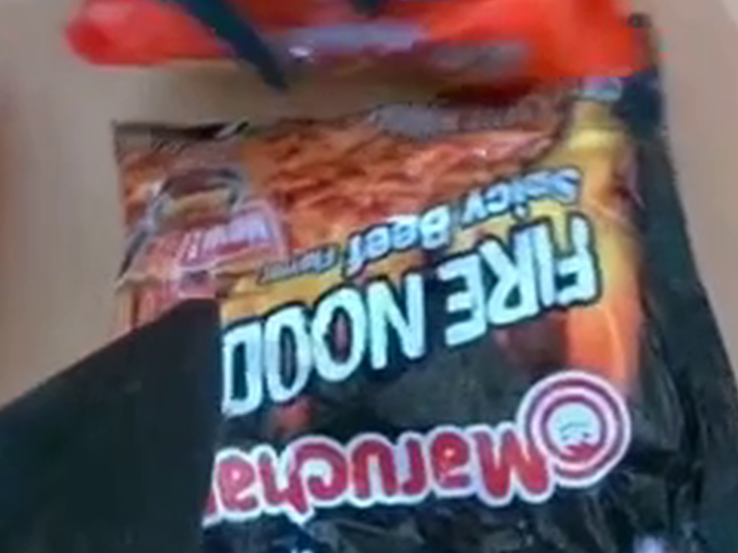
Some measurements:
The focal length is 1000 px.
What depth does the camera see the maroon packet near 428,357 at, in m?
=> 0.204m.
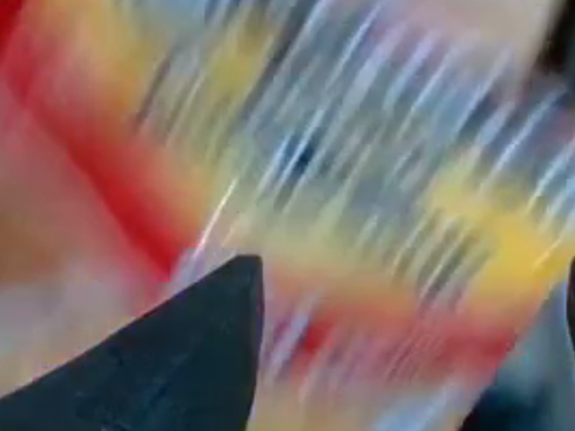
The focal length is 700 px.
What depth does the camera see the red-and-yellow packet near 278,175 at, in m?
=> 0.159m.
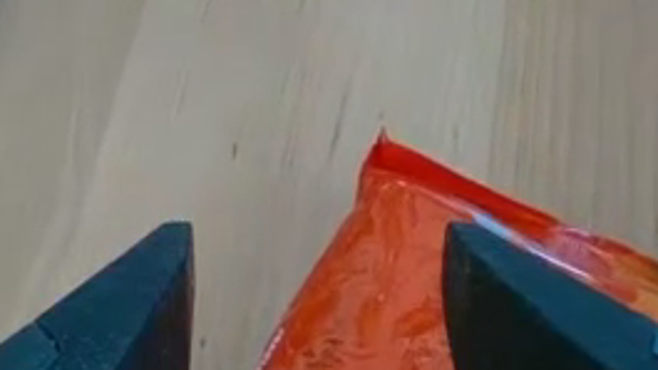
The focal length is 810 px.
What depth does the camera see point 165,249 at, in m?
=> 0.095m.
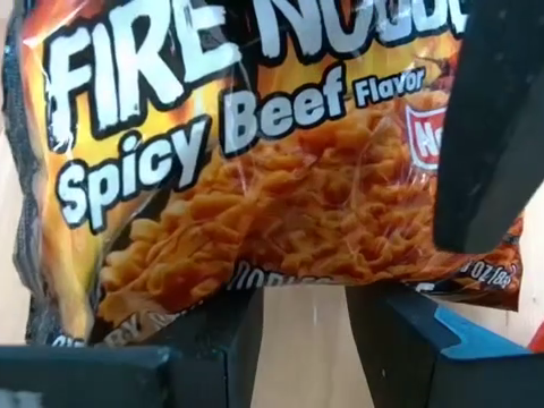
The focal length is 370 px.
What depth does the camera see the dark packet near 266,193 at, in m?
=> 0.070m.
